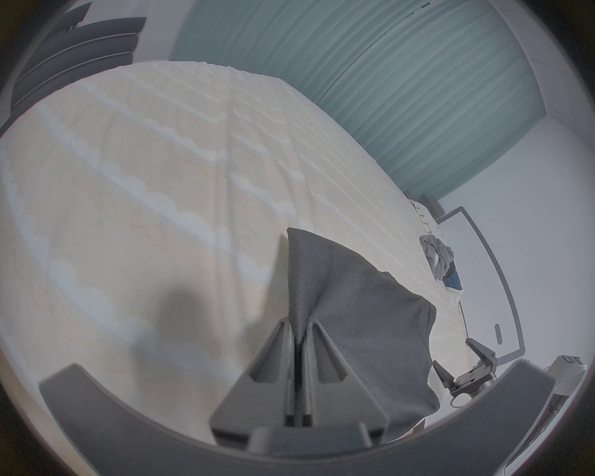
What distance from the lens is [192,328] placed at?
7.2 centimetres

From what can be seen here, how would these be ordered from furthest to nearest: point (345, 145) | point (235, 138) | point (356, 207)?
point (345, 145)
point (356, 207)
point (235, 138)

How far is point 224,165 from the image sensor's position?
141 mm

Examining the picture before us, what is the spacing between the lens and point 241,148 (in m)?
0.171

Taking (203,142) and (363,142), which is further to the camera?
(363,142)

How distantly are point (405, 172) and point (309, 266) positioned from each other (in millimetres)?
1844

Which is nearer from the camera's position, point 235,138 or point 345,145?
point 235,138

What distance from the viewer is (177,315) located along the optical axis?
0.070m

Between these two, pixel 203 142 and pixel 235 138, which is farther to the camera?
pixel 235 138

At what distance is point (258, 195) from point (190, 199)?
2.57 inches

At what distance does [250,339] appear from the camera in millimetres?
89

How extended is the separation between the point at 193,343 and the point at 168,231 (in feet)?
0.227

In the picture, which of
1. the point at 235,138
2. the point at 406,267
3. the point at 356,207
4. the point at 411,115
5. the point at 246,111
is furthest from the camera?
the point at 411,115

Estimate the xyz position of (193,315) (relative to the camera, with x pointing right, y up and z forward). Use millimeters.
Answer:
(-58, -43, 76)

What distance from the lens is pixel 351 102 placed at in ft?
3.484

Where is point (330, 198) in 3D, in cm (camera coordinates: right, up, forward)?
(5.5, 6.5, 25.2)

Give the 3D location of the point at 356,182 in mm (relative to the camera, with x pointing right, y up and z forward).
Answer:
(159, 150, 401)

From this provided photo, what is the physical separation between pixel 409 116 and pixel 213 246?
1.748 m

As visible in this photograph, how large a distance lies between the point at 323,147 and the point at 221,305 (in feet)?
1.357

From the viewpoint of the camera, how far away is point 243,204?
0.453 ft

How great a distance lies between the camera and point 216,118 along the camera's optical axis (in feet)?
0.556

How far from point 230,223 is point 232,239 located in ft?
0.045

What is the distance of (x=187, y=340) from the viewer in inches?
2.64
